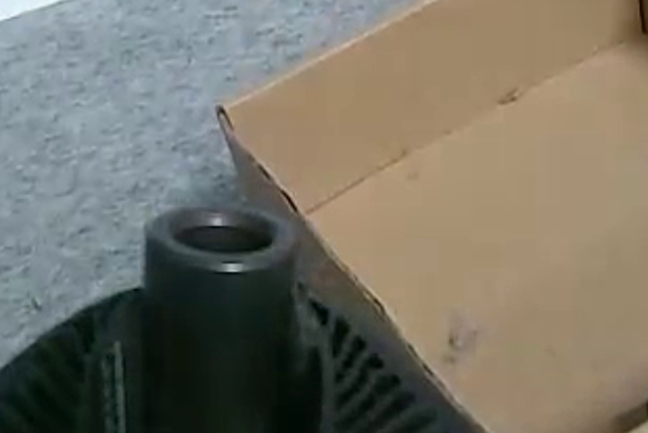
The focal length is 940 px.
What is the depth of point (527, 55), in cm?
30.5
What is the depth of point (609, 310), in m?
0.239
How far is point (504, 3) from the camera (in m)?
0.291
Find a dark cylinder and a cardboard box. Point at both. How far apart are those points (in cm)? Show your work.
Dark cylinder: pixel (218, 304), depth ≈ 11.1 cm
Cardboard box: pixel (607, 174), depth ≈ 27.4 cm
Gap in the image plane ≈ 10.6 cm
Depth gap = 27.4 - 11.1 = 16.3 cm
Distance = √(gap in the image plane² + depth gap²) = √(10.6² + 16.3²) = 19.4 cm
